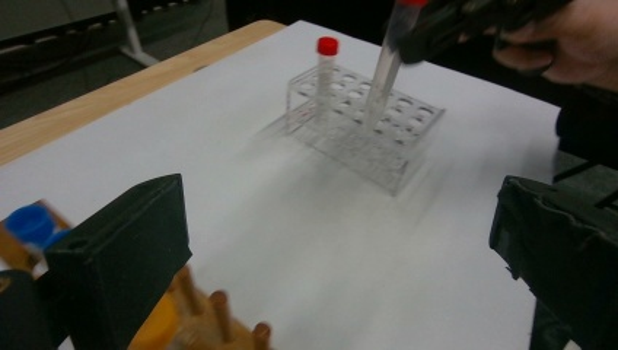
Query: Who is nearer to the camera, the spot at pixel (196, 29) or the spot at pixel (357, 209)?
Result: The spot at pixel (357, 209)
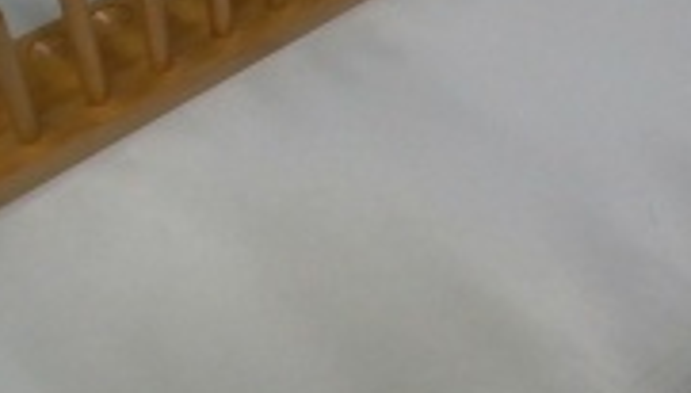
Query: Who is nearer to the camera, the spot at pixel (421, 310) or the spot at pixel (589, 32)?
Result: The spot at pixel (421, 310)
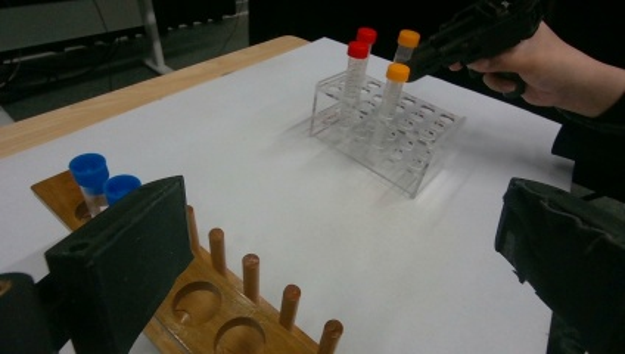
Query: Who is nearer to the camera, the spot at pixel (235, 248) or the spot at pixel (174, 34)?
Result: The spot at pixel (235, 248)
